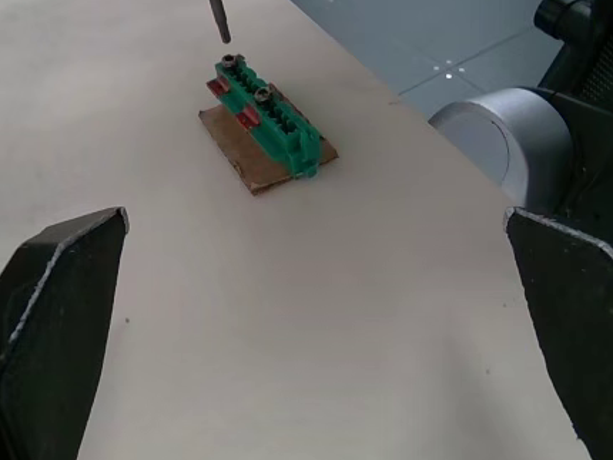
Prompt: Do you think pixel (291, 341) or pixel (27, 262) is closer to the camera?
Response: Pixel (27, 262)

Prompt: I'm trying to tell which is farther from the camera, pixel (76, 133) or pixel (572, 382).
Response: Pixel (76, 133)

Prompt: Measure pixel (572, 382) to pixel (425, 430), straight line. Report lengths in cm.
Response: Approximately 4.2 cm

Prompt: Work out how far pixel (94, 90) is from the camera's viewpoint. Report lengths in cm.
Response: Approximately 19.8 cm

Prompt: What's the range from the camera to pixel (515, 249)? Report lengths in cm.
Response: Approximately 10.4 cm

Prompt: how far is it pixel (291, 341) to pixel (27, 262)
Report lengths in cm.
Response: Approximately 7.3 cm

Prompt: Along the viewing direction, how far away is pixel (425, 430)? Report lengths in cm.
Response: Approximately 12.1 cm

